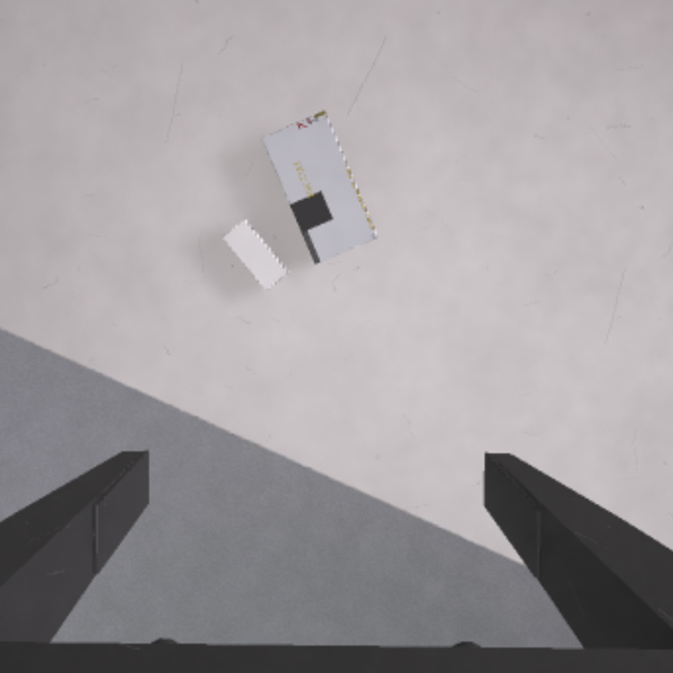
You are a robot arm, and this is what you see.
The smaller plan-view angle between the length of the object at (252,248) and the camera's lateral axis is 51 deg.
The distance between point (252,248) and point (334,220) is 6 cm.
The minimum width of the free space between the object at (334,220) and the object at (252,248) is 2 cm.
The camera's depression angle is 82 deg.
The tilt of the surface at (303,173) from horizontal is 0 deg.
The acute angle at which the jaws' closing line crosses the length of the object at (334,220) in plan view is 67 deg.
